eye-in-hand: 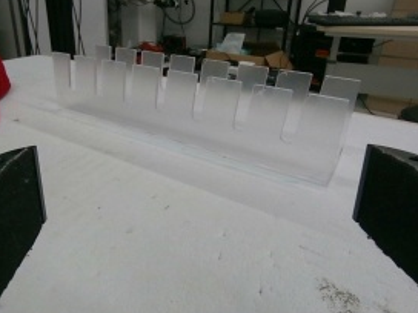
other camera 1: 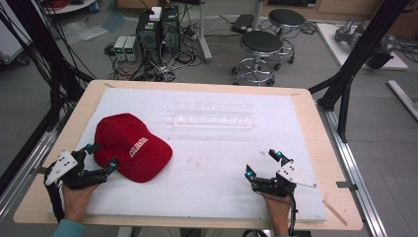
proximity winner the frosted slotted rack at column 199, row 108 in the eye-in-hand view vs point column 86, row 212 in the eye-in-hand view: point column 86, row 212 in the eye-in-hand view
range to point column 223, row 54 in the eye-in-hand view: 2.561 metres
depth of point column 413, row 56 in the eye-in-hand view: 2.204 metres
